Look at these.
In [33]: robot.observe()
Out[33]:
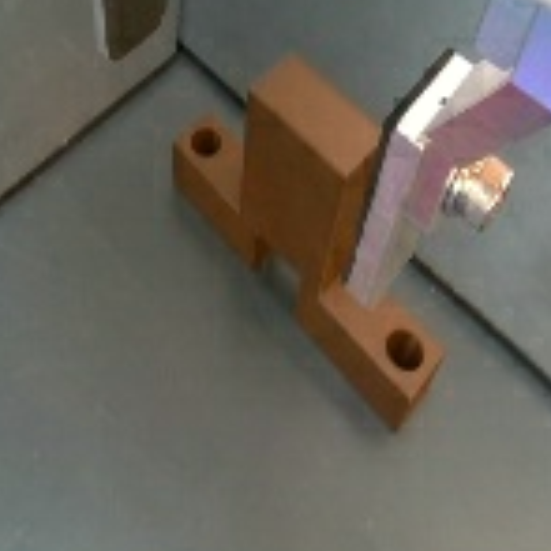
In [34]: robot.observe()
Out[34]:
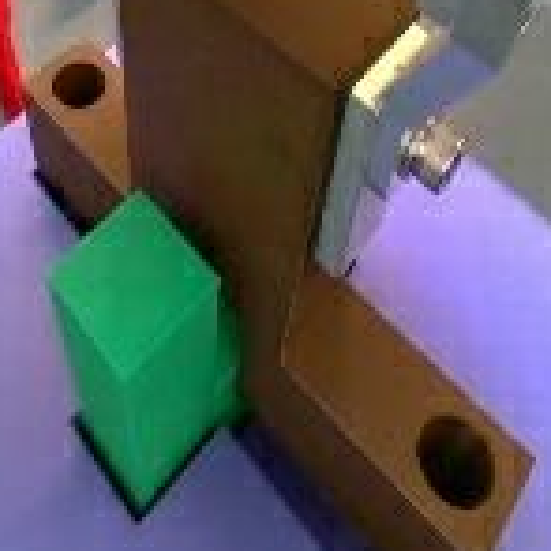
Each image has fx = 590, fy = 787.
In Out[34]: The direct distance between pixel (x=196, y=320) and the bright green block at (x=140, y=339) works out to 1.5 cm.
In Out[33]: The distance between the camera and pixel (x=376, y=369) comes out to 30.6 cm.
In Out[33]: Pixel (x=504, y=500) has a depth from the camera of 31.1 cm.
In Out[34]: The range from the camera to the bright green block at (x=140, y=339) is 12.9 cm.
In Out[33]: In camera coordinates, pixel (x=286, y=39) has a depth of 40.1 cm.
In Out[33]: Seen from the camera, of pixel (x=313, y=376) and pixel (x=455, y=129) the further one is pixel (x=313, y=376).
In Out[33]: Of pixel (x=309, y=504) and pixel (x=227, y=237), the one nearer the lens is pixel (x=309, y=504).
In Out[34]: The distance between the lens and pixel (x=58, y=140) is 20.4 cm.
